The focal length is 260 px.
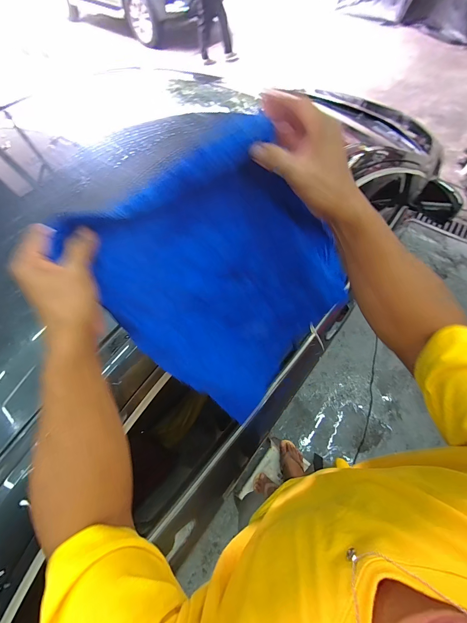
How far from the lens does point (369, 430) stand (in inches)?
68.20

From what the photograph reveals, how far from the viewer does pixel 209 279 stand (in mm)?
367

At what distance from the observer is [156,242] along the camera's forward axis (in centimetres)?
31.7

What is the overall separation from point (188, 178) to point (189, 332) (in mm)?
199

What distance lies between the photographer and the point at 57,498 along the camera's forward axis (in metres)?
0.24

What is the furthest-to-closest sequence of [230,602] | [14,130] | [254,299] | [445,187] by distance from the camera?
[14,130], [445,187], [254,299], [230,602]

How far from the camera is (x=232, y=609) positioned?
204 mm

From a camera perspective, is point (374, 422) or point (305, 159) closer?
point (305, 159)

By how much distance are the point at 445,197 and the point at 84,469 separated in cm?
164.5

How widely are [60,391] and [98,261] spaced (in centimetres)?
14.4

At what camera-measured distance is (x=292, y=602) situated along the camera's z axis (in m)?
0.19

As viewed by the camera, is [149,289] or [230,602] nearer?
[230,602]

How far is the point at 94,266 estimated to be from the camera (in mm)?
292

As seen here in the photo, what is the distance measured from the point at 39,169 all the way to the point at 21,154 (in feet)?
0.39

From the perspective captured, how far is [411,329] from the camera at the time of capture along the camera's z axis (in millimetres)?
315

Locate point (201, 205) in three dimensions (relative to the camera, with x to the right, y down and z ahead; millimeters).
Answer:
(-40, -134, 321)

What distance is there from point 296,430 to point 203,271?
1671 mm

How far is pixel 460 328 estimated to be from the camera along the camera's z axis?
0.29 m

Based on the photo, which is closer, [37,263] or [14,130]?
[37,263]

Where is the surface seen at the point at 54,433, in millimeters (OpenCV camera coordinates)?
(-174, 118, 248)

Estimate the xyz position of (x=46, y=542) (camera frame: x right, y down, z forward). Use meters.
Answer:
(-0.177, 0.218, 0.241)

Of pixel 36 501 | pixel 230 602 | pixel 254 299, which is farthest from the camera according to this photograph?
pixel 254 299

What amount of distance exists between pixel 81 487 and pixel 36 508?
0.138ft
